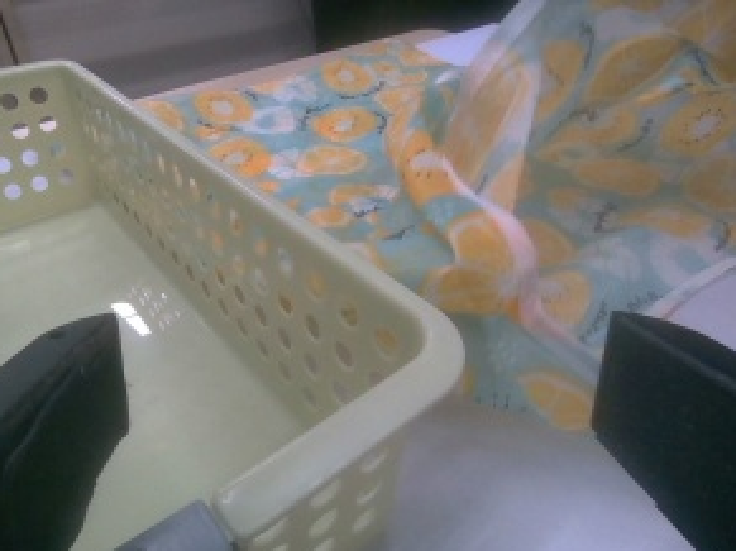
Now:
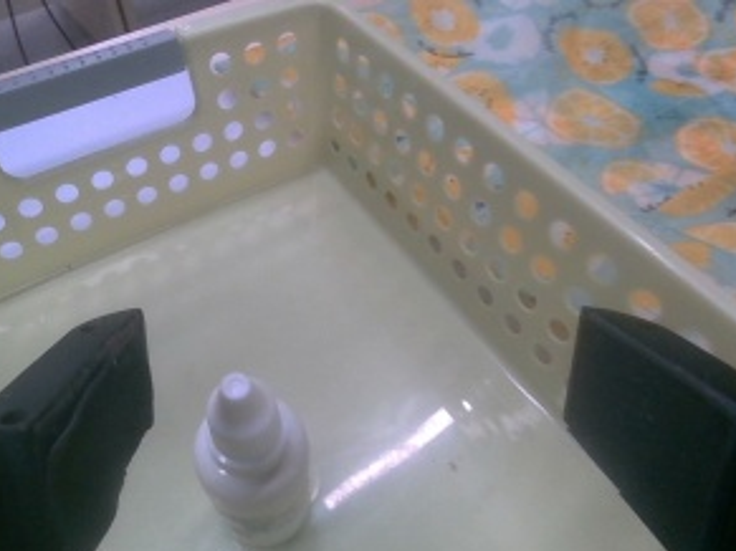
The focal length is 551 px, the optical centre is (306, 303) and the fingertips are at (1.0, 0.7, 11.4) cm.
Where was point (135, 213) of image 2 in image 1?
out of view
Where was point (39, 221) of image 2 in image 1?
out of view
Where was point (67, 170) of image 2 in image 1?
out of view
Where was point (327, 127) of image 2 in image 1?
[93, 169]
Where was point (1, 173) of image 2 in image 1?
out of view
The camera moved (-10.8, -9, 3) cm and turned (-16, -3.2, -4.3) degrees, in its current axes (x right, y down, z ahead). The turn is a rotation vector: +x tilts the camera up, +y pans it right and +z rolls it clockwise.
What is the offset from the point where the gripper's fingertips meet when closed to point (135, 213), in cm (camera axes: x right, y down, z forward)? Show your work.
Match in image 1: out of view, so can't triangulate
Depth ≈ 24.0 cm
Right of the camera = (x - centre x) × depth / focal length = (135 - 306) × 24.0 / 551 = -7.4 cm
Down from the camera = (y - centre y) × depth / focal length = (213 - 303) × 24.0 / 551 = -3.9 cm
From the fingertips = (right, down, depth) - fingertips = (-7.4, -3.9, 24.0) - (1.0, 0.7, 11.4) = (-8.4, -4.6, 12.6) cm
Would the fingertips close on that exact spot? no
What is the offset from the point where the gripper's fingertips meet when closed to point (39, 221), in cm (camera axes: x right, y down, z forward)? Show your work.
Match in image 1: out of view, so can't triangulate
Depth ≈ 22.0 cm
Right of the camera = (x - centre x) × depth / focal length = (39 - 306) × 22.0 / 551 = -10.7 cm
Down from the camera = (y - centre y) × depth / focal length = (221 - 303) × 22.0 / 551 = -3.3 cm
From the fingertips = (right, down, depth) - fingertips = (-10.7, -3.3, 22.0) - (1.0, 0.7, 11.4) = (-11.7, -4.0, 10.6) cm
Would the fingertips close on that exact spot? no
